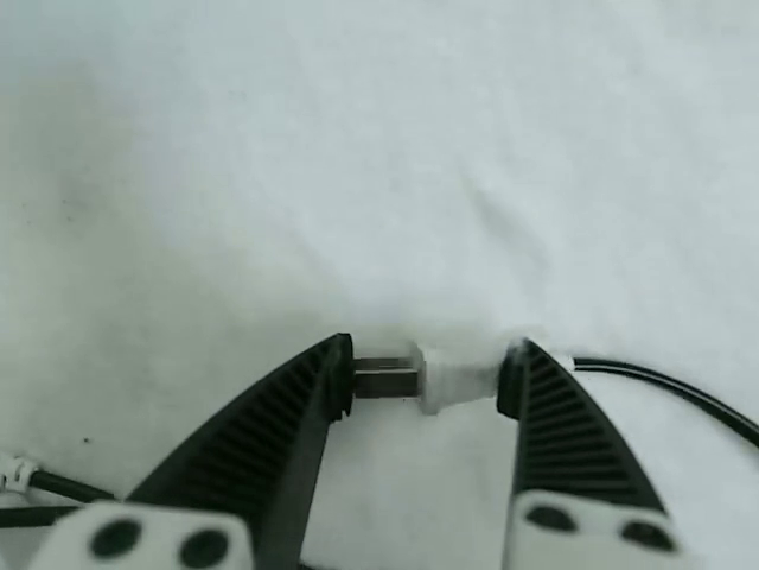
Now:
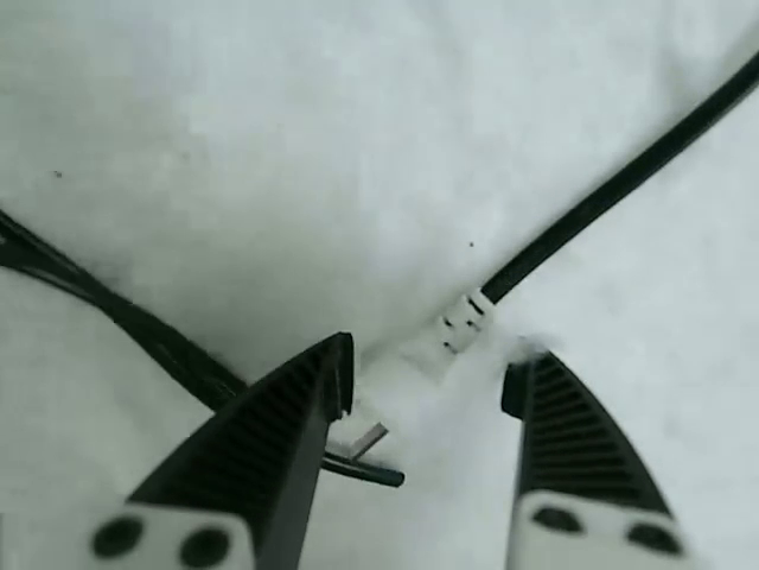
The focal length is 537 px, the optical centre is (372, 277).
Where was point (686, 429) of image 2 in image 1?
[687, 484]
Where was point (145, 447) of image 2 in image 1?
out of view
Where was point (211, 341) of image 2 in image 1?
hidden
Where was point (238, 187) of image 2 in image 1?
[193, 402]
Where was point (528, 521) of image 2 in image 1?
on the gripper
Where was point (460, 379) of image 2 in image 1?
[448, 498]
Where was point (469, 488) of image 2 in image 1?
out of view
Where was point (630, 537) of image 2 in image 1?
on the gripper
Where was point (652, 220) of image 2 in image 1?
[541, 316]
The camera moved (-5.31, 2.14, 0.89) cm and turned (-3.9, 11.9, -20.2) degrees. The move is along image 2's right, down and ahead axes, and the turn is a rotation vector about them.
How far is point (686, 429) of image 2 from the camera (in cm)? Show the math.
Same point in image 1: (687, 484)
Lens distortion: small
With the camera's turn undone = (687, 484) rotated by (3.9, -11.9, 20.2) degrees = (475, 497)
Disparity in x = 475 − 686 = -211 px
Pixels from centre = 475 − 372 = 103 px
Depth = (focal length × move right − pixels from centre × move ahead) / disparity = (537 × (-5.31) − 103 × 0.89) / (-211) = (-2851.47 − 91.67) / (-211) = -2943.14 / (-211) = 13.9 cm
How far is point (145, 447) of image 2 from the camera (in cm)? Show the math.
Same point in image 1: out of view, so can't triangulate
Depth ≈ 15.9 cm
